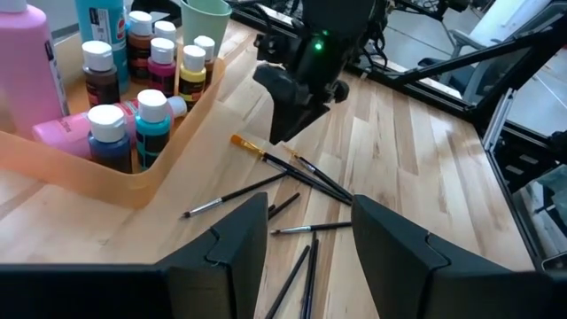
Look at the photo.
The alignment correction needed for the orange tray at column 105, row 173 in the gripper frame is 0.169m to the left and 0.040m down.
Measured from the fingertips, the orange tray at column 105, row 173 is 0.221m away.
